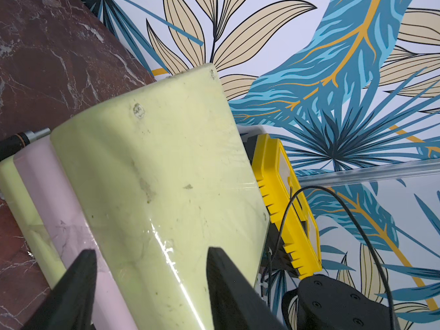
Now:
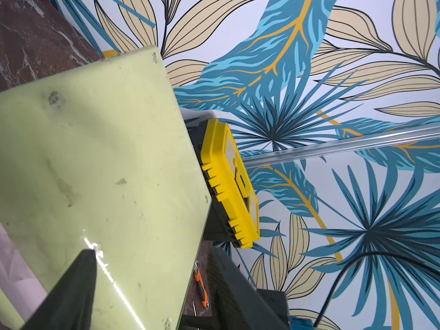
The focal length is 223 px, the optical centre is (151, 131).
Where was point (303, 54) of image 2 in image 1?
[369, 63]
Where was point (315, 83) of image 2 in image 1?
[387, 94]
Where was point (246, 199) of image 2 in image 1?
[304, 223]
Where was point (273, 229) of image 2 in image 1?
[339, 261]
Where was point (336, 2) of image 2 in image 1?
[410, 4]
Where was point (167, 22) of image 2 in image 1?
[215, 39]
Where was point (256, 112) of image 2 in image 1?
[313, 127]
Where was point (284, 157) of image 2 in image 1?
[349, 178]
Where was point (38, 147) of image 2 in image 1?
[122, 149]
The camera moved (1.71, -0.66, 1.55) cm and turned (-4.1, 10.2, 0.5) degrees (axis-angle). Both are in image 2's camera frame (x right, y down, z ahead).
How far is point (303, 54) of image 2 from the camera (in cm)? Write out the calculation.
Same point in image 1: (369, 63)
Lens distortion: small, but non-square pixels can throw off triangulation
Depth by eye ≈ 50.2 cm
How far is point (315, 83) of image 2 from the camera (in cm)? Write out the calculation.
Same point in image 1: (387, 94)
Lens distortion: small
Corrected for the turn = (387, 94) rotated by (4.1, -10.2, -0.5) degrees = (318, 82)
Shift in x = 318 - 315 = 3 px, too small to triangulate
Depth by eye ≈ 57.1 cm
